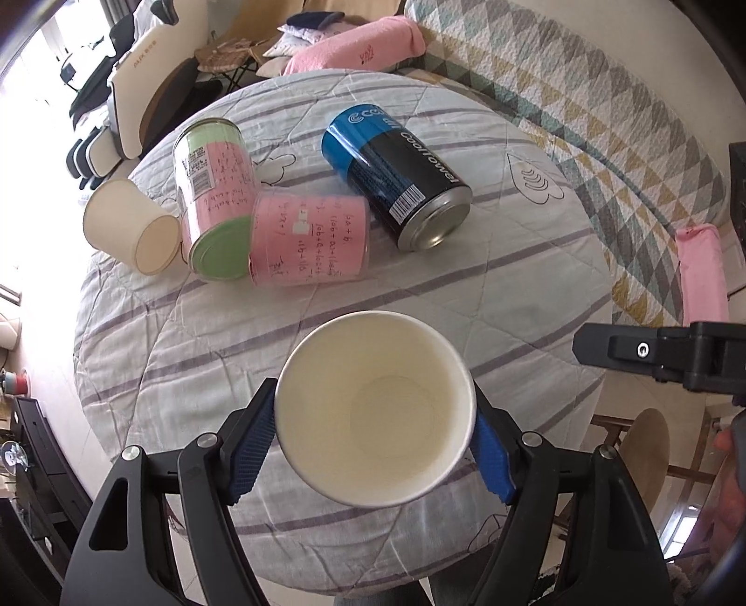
For a vector drawn from the pink cup located at (307, 238) to the blue can located at (420, 201) in image coordinates, does its horizontal component point left or right?
right

To find the blue can located at (420, 201) in the image after spotting the pink cup located at (307, 238), should I look right or left?
right

